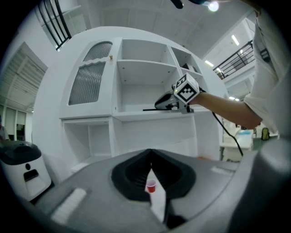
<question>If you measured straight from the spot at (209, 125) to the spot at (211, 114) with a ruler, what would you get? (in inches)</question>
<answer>3.8 in</answer>
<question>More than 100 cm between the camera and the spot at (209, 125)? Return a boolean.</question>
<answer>false</answer>
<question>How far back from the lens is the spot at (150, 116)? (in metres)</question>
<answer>0.360 m</answer>
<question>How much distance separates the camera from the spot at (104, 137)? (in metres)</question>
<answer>0.434 m</answer>
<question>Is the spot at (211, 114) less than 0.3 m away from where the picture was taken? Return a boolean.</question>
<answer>false</answer>
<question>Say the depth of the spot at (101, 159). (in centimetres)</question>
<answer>40.1 cm</answer>
